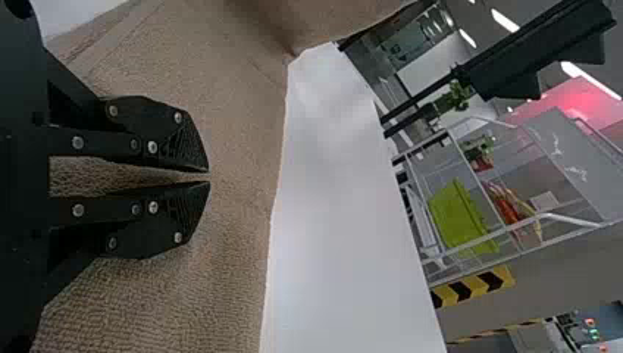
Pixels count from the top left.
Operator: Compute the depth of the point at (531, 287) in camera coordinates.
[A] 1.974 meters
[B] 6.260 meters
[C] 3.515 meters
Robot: [A] 1.974 meters
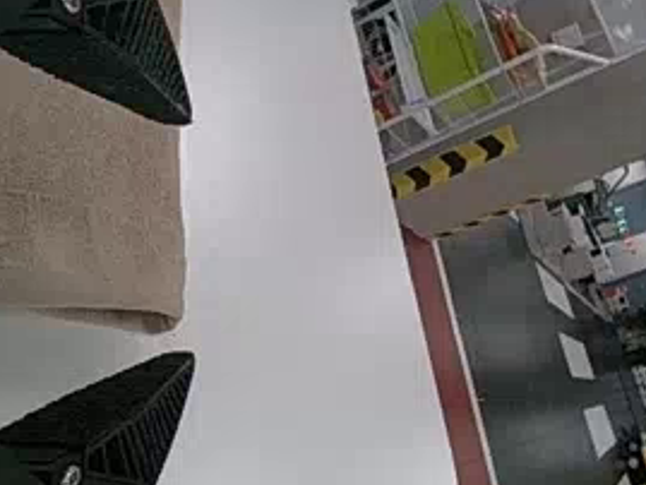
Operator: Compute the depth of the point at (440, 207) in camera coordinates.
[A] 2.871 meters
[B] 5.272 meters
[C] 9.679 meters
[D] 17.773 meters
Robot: [A] 2.871 meters
